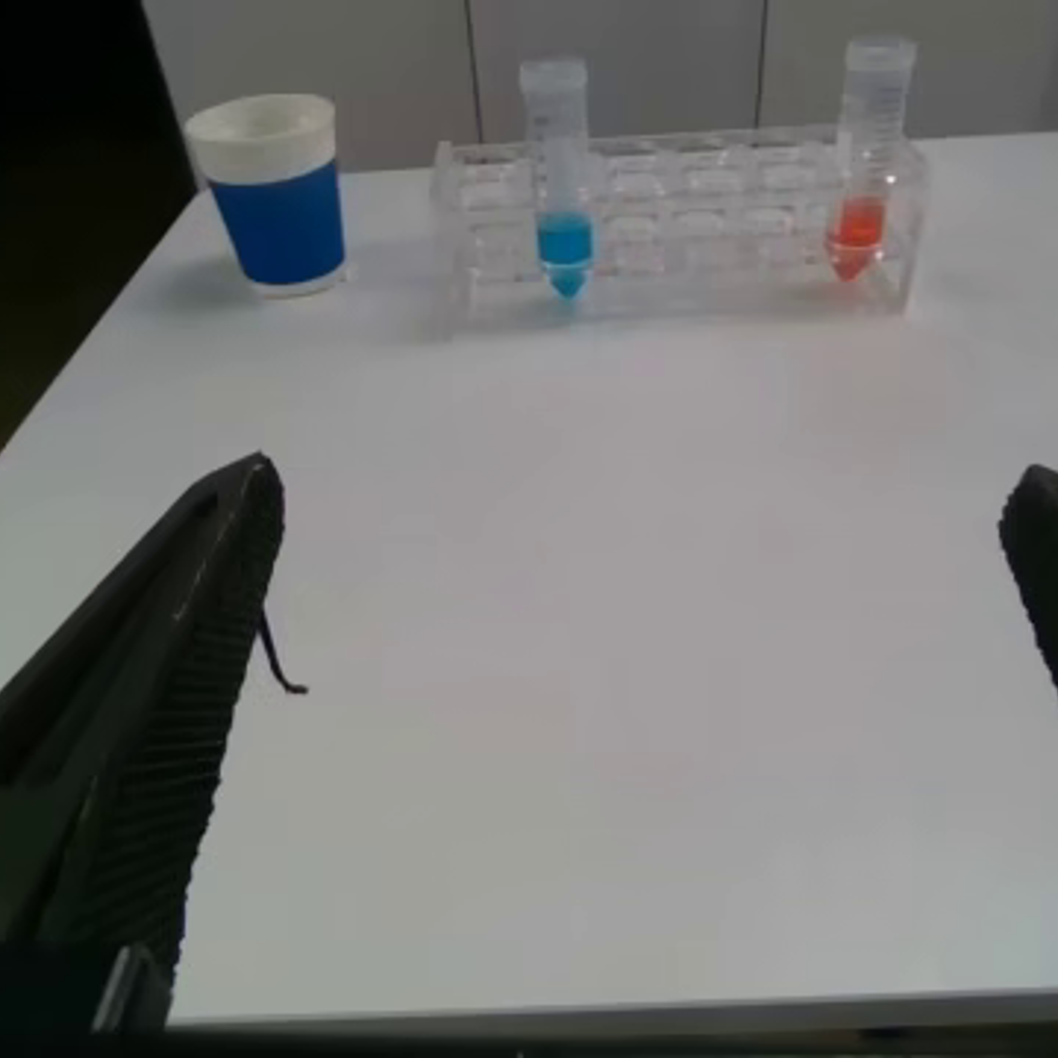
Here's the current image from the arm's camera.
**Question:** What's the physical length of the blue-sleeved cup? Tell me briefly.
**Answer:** Approximately 4.2 inches.

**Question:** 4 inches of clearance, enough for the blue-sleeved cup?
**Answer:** Yes

